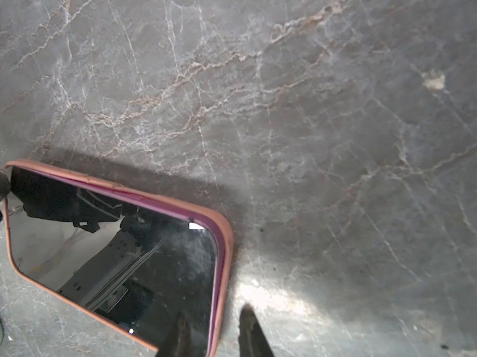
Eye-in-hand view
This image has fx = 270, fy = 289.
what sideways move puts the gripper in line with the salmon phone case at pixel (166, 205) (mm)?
left by 20
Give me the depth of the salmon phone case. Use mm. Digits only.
128
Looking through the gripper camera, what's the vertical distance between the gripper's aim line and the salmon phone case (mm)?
up by 17
